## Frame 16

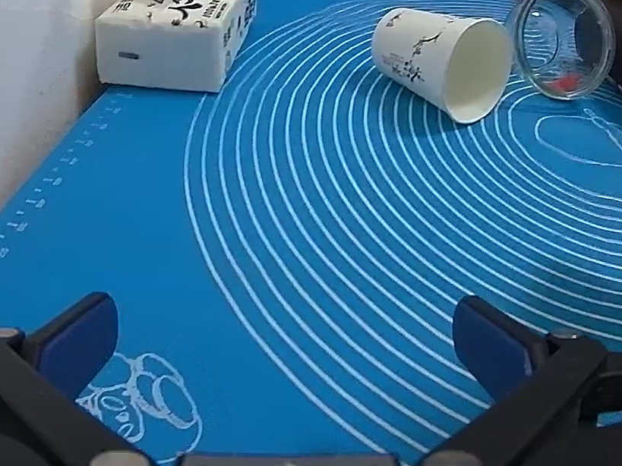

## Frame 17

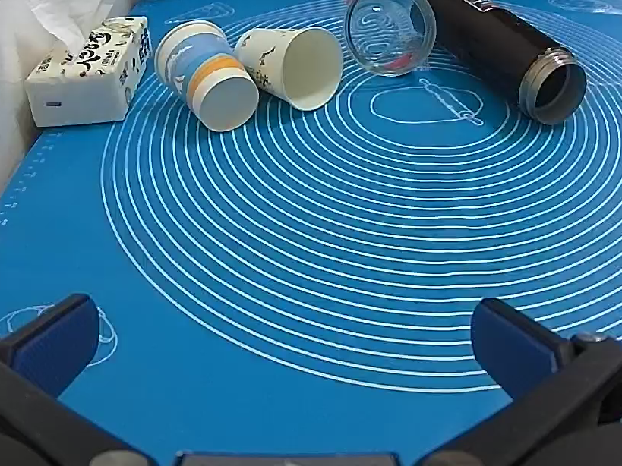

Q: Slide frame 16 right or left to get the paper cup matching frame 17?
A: left
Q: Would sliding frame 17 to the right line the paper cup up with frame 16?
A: yes
